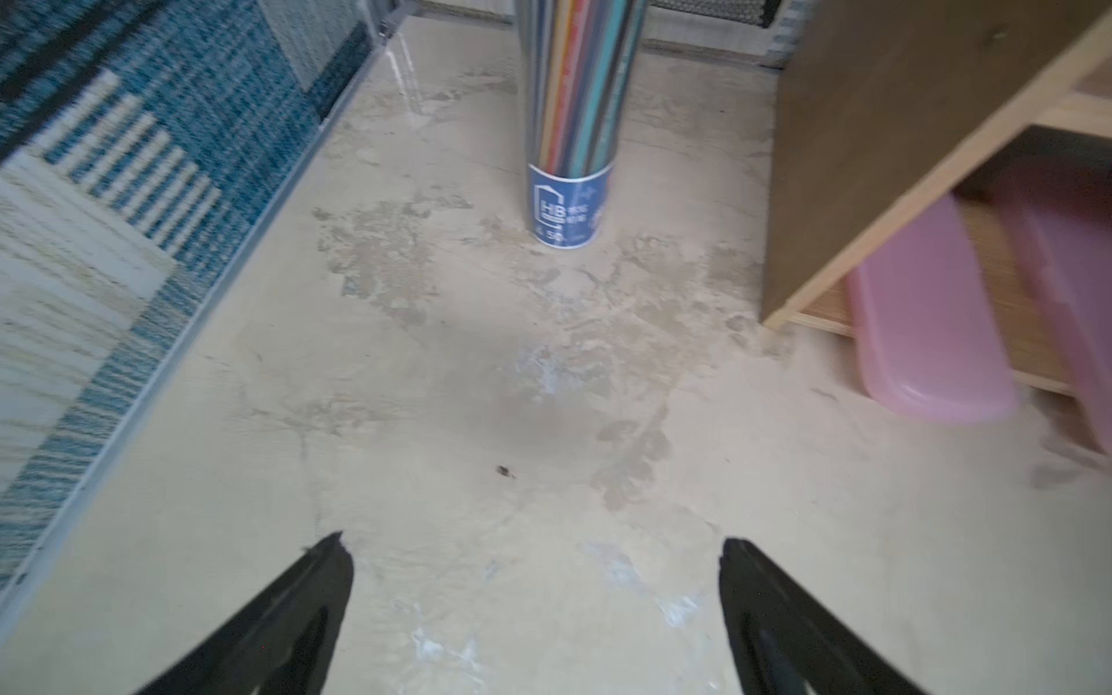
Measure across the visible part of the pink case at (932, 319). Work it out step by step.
Physical size ≈ 8.8 cm
Edge pixels: (857, 342), (988, 302)
Size in pixels = √((988 - 857)² + (342 - 302)²) = 137 px
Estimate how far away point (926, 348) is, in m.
0.23
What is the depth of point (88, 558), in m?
0.23
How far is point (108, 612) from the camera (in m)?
0.22
